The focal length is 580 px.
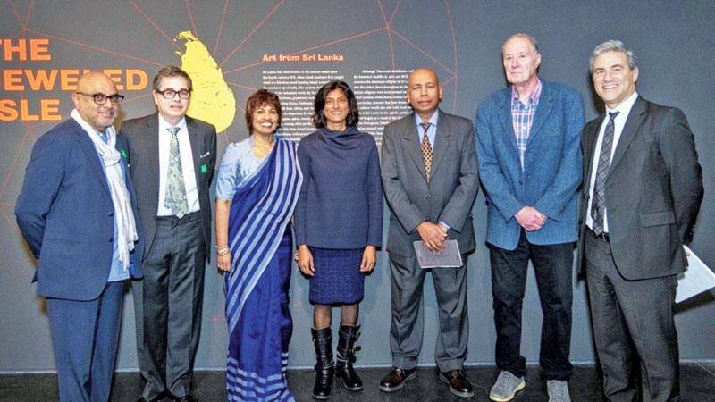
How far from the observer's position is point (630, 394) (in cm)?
281

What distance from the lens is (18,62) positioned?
141 inches

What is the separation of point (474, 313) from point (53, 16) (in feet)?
10.5

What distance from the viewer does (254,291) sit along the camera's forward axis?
10.0 feet

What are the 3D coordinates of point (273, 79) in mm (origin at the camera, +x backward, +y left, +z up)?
(-3631, 526, 760)

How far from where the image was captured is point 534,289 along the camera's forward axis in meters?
3.78

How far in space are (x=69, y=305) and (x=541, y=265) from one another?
2.30 metres

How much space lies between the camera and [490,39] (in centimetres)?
364

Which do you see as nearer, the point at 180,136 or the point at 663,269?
the point at 663,269

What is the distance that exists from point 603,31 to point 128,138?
2899 mm

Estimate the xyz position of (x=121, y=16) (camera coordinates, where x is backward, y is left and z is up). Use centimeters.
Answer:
(-358, 145, 113)

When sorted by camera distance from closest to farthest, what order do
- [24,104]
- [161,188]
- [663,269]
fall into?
[663,269], [161,188], [24,104]

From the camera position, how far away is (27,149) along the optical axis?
3627mm

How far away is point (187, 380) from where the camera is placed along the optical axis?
3207 mm

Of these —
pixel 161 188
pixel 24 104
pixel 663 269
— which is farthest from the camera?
pixel 24 104

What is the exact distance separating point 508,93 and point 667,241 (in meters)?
1.12

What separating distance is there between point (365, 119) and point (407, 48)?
1.67 feet

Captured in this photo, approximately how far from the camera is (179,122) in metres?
3.11

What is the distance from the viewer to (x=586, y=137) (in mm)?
2934

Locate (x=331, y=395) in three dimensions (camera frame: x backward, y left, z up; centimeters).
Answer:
(-329, 15, -110)

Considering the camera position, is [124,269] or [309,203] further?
[309,203]

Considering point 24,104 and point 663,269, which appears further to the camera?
point 24,104

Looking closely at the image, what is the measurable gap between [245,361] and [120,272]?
31.8 inches
